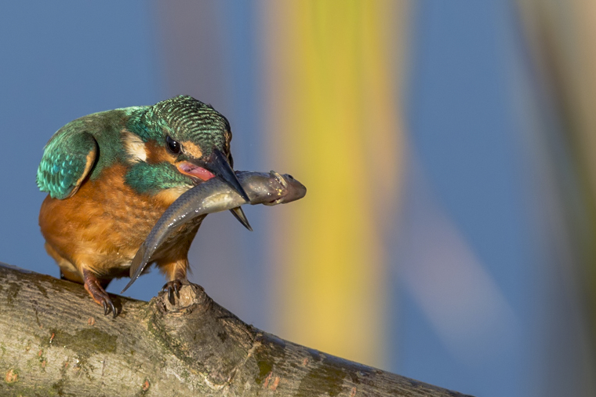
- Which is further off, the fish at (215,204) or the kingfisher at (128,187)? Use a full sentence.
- In terms of distance to the camera, between the fish at (215,204) and the kingfisher at (128,187) the larger belongs to the kingfisher.
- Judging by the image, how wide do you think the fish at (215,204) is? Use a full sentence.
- The fish at (215,204) has a width of 11 millimetres.
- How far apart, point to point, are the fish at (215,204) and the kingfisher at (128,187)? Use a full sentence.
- The 3D distance between the fish at (215,204) and the kingfisher at (128,187) comes to 79 millimetres.
